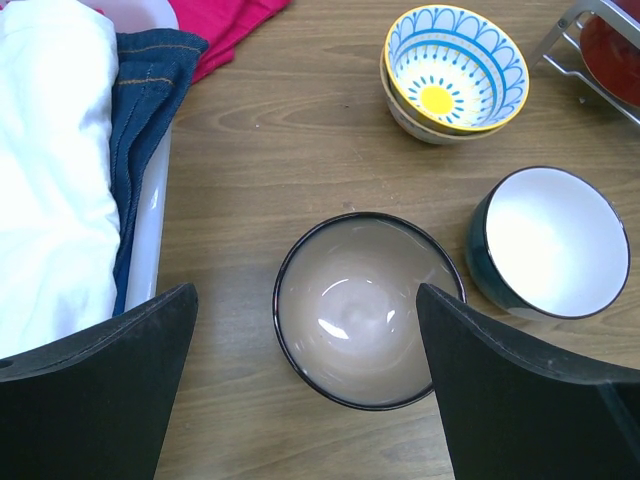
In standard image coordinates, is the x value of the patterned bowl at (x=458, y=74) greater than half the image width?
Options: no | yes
yes
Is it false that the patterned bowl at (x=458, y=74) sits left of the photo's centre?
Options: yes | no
yes
